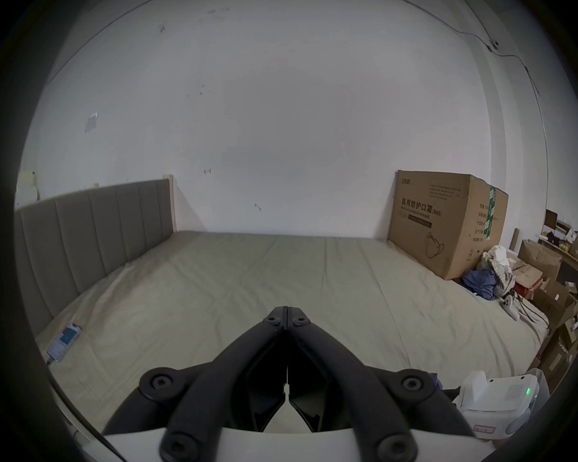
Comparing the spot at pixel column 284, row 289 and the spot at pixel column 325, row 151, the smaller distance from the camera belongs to the spot at pixel column 284, row 289.
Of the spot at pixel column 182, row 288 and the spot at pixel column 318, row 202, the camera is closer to the spot at pixel column 182, row 288.
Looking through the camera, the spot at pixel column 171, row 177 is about 100.9 cm away.
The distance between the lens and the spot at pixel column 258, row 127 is 97.5 cm.
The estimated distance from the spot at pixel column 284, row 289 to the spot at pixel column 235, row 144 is 89.1 cm.
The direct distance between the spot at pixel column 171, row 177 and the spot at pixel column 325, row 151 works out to 101.3 cm.
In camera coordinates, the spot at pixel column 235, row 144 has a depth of 99.9 cm.
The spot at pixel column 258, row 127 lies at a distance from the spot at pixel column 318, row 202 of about 60.1 cm.
